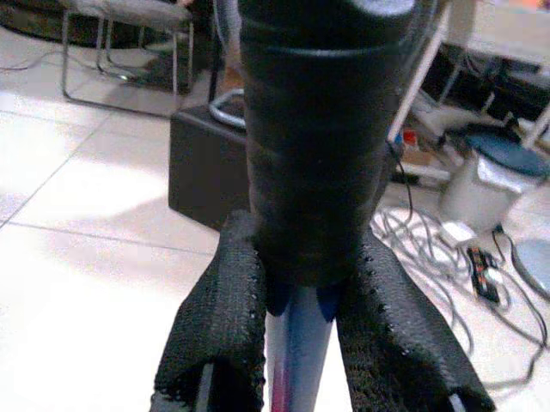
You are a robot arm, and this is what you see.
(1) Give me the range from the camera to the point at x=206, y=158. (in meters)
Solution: 0.904m
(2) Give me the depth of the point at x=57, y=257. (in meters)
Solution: 0.845m
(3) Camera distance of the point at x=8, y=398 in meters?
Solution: 0.611m
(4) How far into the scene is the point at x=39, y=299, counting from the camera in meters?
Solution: 0.758m
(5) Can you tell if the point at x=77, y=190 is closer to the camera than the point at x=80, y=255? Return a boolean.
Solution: false
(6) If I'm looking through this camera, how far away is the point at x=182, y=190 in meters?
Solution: 0.990m
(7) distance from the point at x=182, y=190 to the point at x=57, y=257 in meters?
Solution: 0.349m
